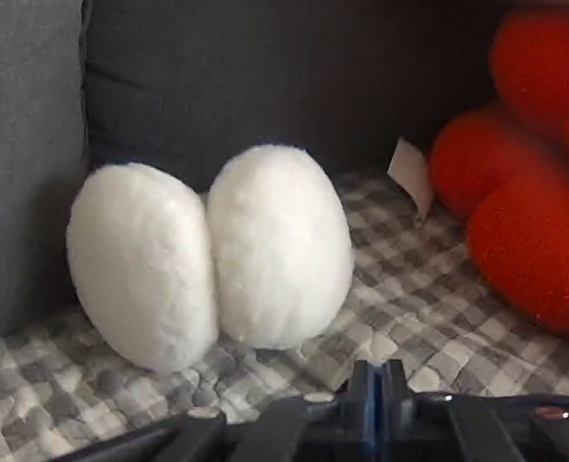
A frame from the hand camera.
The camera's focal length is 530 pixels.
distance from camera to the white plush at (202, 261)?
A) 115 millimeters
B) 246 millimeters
B) 246 millimeters

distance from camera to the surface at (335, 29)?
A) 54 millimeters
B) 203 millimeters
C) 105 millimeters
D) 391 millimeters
D) 391 millimeters

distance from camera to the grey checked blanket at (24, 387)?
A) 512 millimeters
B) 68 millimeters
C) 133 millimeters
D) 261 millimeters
D) 261 millimeters

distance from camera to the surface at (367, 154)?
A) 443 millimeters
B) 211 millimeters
A) 443 millimeters

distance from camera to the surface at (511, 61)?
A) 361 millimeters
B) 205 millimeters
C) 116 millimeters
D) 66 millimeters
A) 361 millimeters

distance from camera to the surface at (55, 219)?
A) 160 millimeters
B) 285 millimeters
B) 285 millimeters

